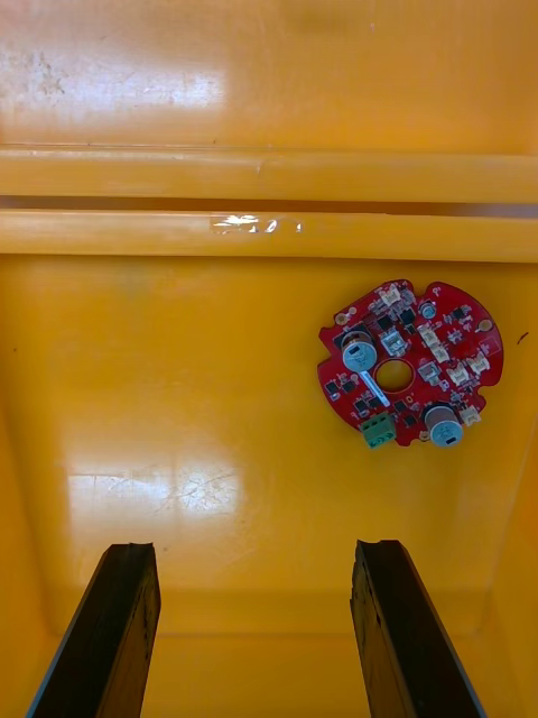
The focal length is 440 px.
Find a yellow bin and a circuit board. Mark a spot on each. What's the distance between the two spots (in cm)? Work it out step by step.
Yellow bin: pixel (140, 355), depth ≈ 23.4 cm
Circuit board: pixel (447, 344), depth ≈ 21.8 cm
Gap across the image ≈ 15.6 cm
Depth gap = 23.4 − 21.8 = 1.6 cm
Total distance = √(gap across the image² + depth gap²) = √(15.6² + 1.6²) = 15.7 cm
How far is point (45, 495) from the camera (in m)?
0.27
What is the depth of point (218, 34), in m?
0.18
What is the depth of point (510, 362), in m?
0.23
